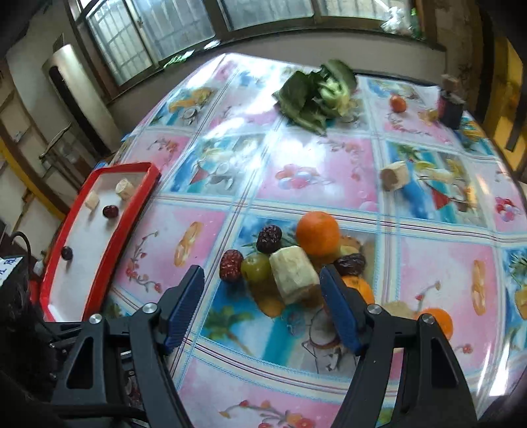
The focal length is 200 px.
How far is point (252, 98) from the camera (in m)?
0.359
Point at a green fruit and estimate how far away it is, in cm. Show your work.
Location: (255, 265)
Endpoints: (252, 253), (259, 282)
Apparent size = sqrt((259 - 252)^2 + (282 - 253)^2) = 30 px
Physical size: about 2.3 cm
Depth = focal length * physical size / apparent size = 200 * 2.3 / 30 = 15.3 cm
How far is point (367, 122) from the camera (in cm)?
25.1
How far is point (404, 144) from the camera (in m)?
0.210
